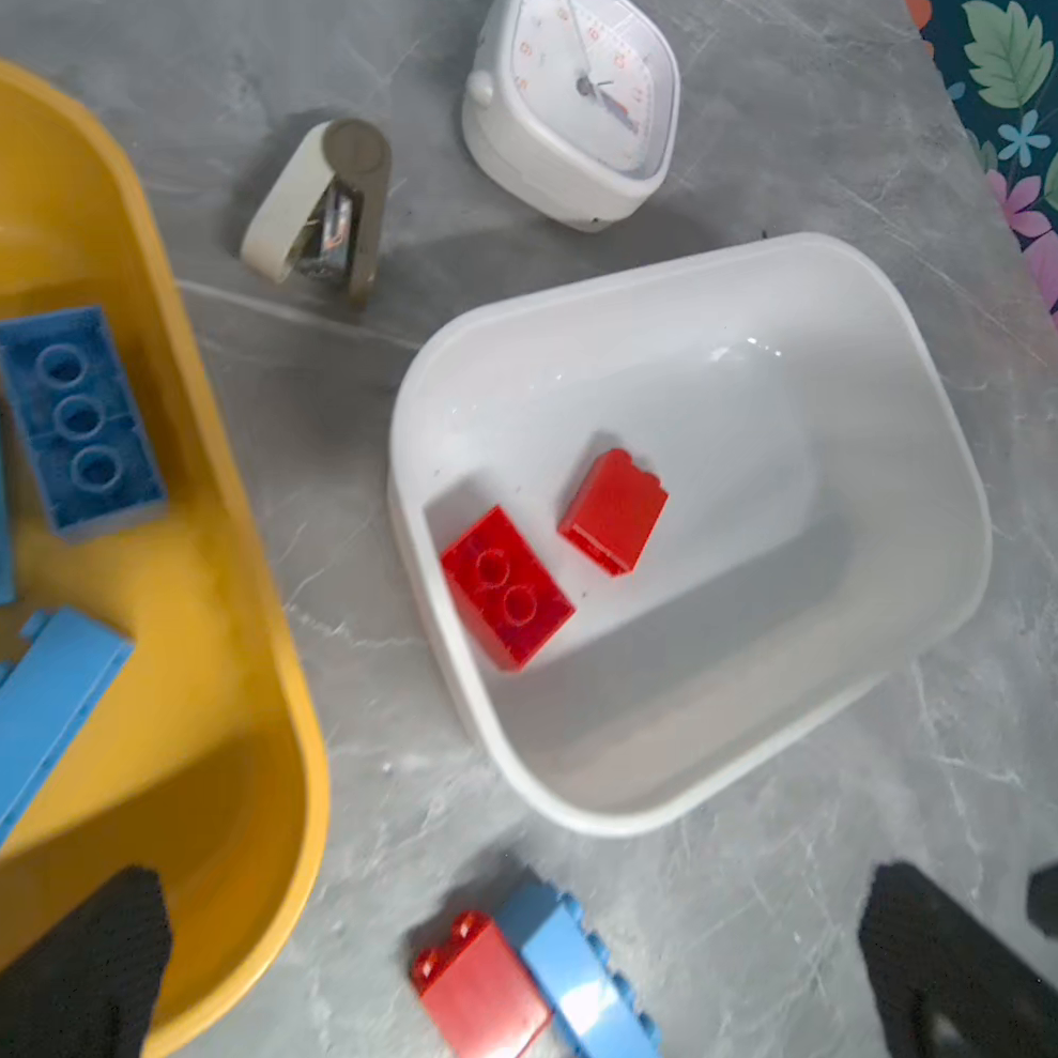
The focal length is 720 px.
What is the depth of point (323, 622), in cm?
25.4
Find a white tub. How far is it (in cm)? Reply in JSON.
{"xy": [925, 382], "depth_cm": 31.3}
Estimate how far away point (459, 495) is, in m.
0.28
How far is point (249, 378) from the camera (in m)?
0.26
